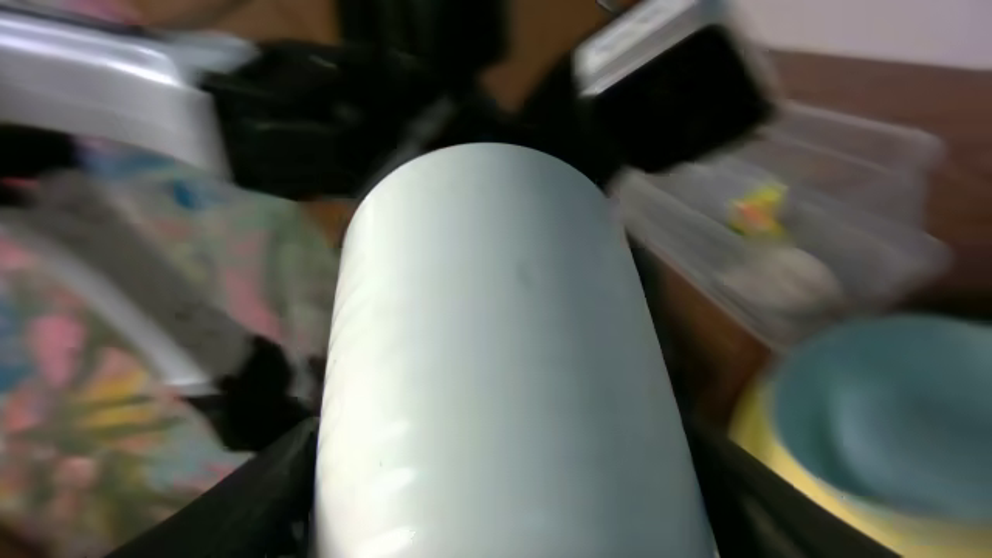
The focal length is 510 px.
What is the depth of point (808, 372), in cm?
29.8
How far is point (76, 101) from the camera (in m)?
0.247
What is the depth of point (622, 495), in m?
0.065
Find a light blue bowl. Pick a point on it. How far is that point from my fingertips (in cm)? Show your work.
Where the fingertips would meet: at (490, 461), depth ≈ 9.5 cm
Light blue bowl: at (884, 385), depth ≈ 28.3 cm
Ahead = object depth - fingertip depth = 28.3 - 9.5 = 18.8 cm
Right of the fingertips ≈ 22.4 cm
Down from the fingertips ≈ 2.7 cm
Straight-line distance = √(ahead² + right² + down²) = √(18.8² + 22.4² + 2.7²) = 29.4 cm
